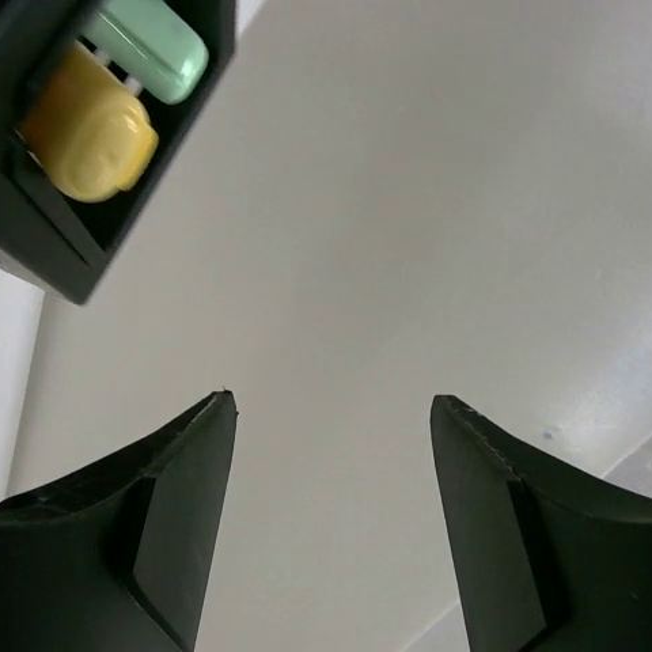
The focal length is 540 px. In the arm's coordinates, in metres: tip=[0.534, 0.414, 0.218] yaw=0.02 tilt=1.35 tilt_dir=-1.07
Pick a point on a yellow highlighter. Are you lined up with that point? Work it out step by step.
Yellow highlighter: at (87, 132)
Where the gripper would land, going straight down: (57, 278)
Offset right in the picture ≈ 0.044 m
Offset up in the picture ≈ 0.034 m
Picture right, in the arm's axes = (cos(yaw), sin(yaw)) = (cos(0.02), sin(0.02)) = (1.000, 0.020)
Picture up, in the arm's axes = (-sin(yaw), cos(yaw)) = (-0.020, 1.000)
Move = offset right × picture right + offset up × picture up = 0.044 × (1.000, 0.020) + 0.034 × (-0.020, 1.000) = (0.043, 0.035) m
Target = tip + move = (0.534, 0.414) + (0.043, 0.035) = (0.577, 0.449) m
Length of the move = √(0.043² + 0.035²) = 0.055 m
Lined up (within 0.02 m)? 0.055 ≥ 0.02, so no
